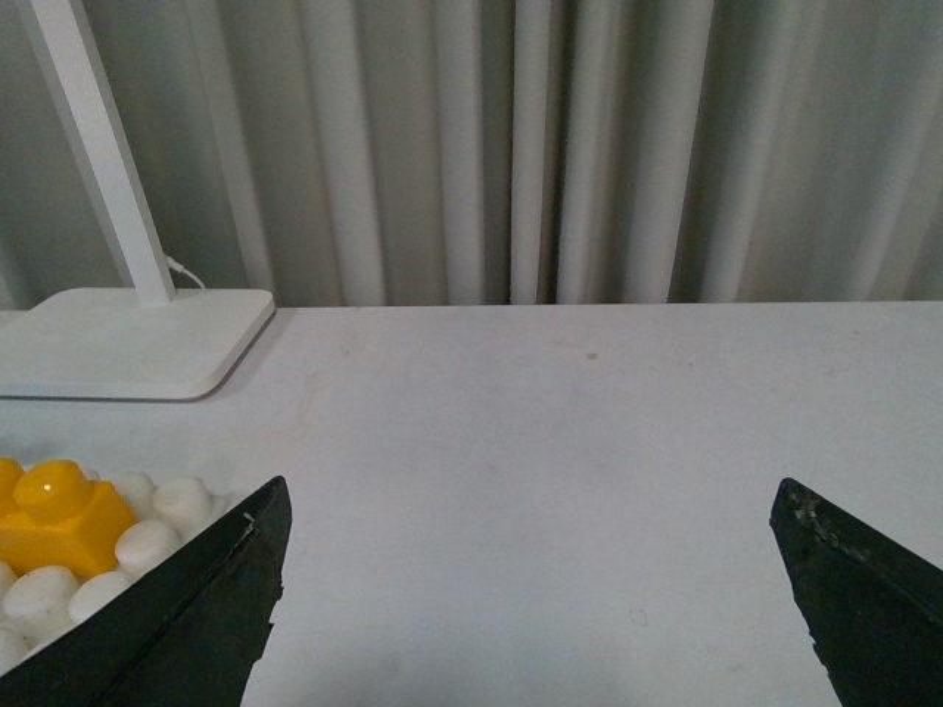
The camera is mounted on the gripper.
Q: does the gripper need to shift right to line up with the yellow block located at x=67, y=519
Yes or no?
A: No
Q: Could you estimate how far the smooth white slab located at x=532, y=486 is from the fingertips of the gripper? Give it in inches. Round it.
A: Distance is 10 in.
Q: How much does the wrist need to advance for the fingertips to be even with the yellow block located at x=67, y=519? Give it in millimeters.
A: Estimated 109 mm.
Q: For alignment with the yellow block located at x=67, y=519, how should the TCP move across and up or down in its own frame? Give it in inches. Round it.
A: Shift 7 in left and 5 in down.
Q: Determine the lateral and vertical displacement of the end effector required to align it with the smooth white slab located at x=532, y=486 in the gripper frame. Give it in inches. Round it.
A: You'd move 1 in right and 6 in down.
